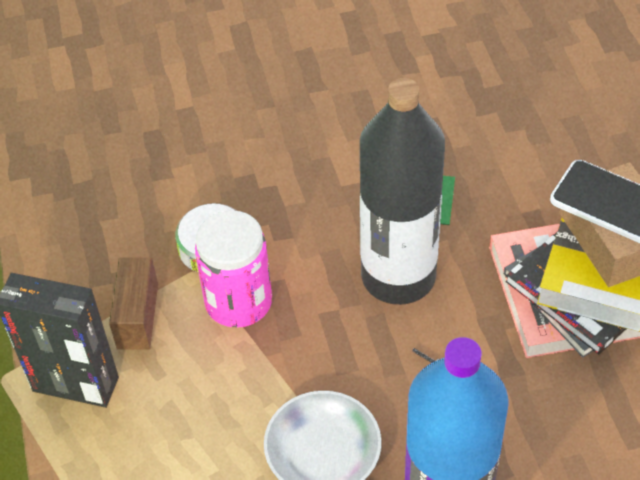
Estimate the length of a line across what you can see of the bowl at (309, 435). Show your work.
Physical size ~ 12.0 cm
Opposite edges: (265, 435), (379, 435)
Apparent size = 379 - 265 = 114 px
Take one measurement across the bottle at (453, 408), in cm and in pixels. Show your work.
Physical size ~ 8.6 cm
Opposite edges: (408, 407), (506, 411)
Apparent size = sqrt((506 - 408)**2 + (411 - 407)**2) = 98 px
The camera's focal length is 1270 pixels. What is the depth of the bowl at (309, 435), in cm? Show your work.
Depth = focal length * physical size / apparent size = 1270 * 12.0 / 114 = 133.7 cm
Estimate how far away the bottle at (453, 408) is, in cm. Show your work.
Depth = focal length * physical size / apparent size = 1270 * 8.6 / 98 = 111.4 cm
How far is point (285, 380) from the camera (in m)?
1.41
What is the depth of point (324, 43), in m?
1.73
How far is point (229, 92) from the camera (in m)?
1.68
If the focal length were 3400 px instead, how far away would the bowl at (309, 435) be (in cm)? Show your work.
Depth = focal length * physical size / apparent size = 3400 * 12.0 / 114 = 357.9 cm
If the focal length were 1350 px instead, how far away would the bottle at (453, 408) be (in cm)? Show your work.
Depth = focal length * physical size / apparent size = 1350 * 8.6 / 98 = 118.5 cm
